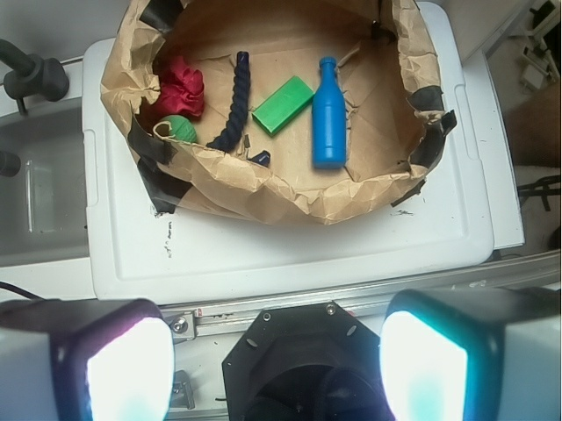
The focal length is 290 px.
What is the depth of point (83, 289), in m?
0.289
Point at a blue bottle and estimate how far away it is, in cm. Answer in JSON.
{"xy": [327, 112], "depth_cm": 27.3}
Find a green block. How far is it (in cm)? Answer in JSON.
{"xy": [284, 105], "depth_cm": 28.5}
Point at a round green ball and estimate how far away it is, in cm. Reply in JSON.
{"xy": [180, 129], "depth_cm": 26.5}
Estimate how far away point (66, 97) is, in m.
0.310
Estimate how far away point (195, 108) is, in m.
0.281
